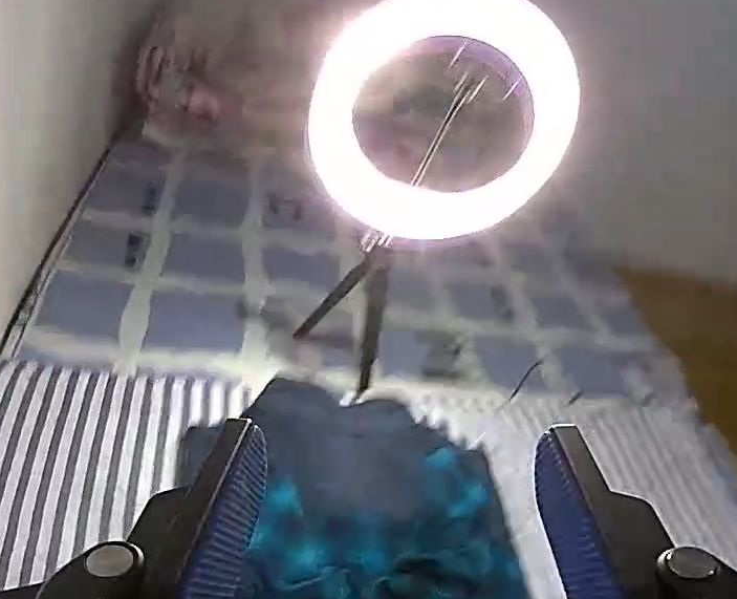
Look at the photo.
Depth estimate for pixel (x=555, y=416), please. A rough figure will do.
Looking through the camera, pixel (x=555, y=416) is about 82cm away.
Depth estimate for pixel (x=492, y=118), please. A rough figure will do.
Looking through the camera, pixel (x=492, y=118) is about 58cm away.
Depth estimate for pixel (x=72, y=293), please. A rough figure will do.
Looking through the camera, pixel (x=72, y=293) is about 77cm away.
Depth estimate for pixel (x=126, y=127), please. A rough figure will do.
Looking through the camera, pixel (x=126, y=127) is about 119cm away.
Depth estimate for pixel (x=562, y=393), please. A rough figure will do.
Looking through the camera, pixel (x=562, y=393) is about 87cm away.
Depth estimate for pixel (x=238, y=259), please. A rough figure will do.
Looking through the camera, pixel (x=238, y=259) is about 94cm away.
